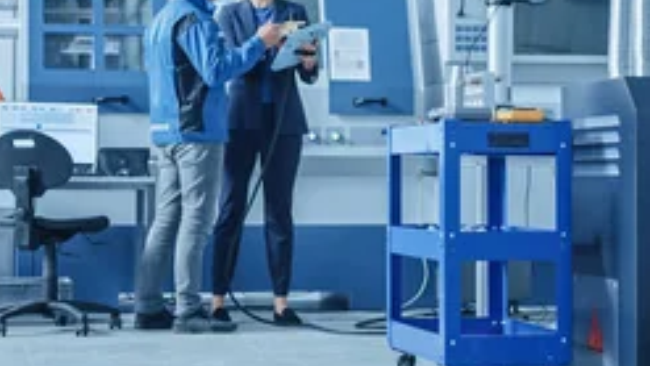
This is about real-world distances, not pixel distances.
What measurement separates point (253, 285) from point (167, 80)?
5.53 ft

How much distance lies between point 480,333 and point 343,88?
3053 millimetres

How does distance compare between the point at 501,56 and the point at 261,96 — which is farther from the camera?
the point at 261,96

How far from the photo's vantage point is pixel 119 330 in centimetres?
696

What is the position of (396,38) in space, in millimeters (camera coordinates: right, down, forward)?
(330, -673, 7752)

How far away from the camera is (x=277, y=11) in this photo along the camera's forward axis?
267 inches

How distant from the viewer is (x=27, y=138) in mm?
6717

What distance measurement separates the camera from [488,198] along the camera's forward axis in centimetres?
499

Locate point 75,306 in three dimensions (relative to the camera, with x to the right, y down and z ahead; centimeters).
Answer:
(-101, 50, 686)

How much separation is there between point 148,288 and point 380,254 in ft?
4.63

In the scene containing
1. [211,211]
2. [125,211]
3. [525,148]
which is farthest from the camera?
[125,211]

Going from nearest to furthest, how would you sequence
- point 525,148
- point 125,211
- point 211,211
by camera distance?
point 525,148 < point 211,211 < point 125,211

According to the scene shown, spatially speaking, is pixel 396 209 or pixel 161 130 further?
pixel 161 130

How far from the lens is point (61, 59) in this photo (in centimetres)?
765

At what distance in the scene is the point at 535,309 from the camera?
24.8ft

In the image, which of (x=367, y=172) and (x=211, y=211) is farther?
(x=367, y=172)

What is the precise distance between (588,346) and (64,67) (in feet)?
12.0

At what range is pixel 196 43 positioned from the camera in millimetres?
6325

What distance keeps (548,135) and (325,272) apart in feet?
11.4

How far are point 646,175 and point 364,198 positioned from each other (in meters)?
3.62

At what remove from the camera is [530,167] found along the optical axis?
24.1ft

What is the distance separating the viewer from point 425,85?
25.9 ft

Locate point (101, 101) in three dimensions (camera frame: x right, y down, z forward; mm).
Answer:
(-1012, -371, 7620)
